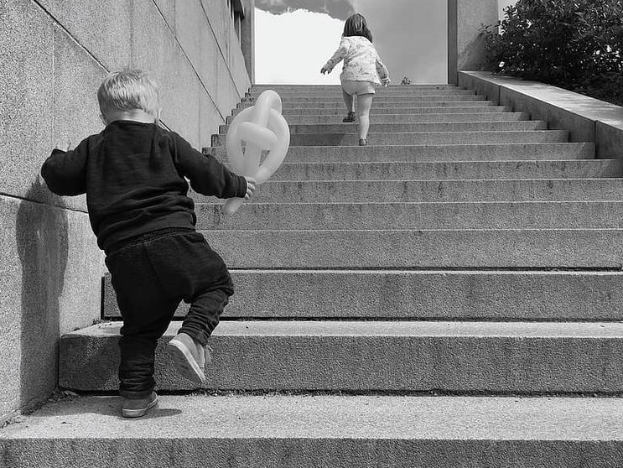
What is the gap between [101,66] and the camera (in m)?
3.31

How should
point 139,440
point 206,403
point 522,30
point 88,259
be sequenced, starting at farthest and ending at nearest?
point 522,30 → point 88,259 → point 206,403 → point 139,440

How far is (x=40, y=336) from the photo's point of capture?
8.33 ft

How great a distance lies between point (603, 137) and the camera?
581cm

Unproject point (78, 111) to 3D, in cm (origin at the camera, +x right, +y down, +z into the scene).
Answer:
(-115, -60, 298)

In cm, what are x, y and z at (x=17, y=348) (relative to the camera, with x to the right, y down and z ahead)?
(-115, 45, 233)

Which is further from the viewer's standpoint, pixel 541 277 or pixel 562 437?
pixel 541 277

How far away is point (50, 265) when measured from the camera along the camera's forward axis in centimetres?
263

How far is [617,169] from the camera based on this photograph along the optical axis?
17.6 ft

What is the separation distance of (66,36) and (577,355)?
9.15 ft

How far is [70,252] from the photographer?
2.88 metres

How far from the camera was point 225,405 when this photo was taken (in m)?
2.58

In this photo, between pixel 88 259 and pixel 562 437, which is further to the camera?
pixel 88 259

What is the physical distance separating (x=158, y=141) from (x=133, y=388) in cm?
100

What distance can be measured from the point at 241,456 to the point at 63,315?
118cm

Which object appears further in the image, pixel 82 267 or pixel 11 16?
pixel 82 267

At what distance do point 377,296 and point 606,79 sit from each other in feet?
22.3

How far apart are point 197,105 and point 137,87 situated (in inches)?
152

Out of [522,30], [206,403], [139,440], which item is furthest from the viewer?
[522,30]

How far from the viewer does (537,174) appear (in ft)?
17.6

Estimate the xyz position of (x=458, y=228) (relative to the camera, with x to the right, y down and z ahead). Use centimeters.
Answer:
(102, -4, 425)

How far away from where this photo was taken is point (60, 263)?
275 cm

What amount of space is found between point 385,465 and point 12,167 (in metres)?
1.80
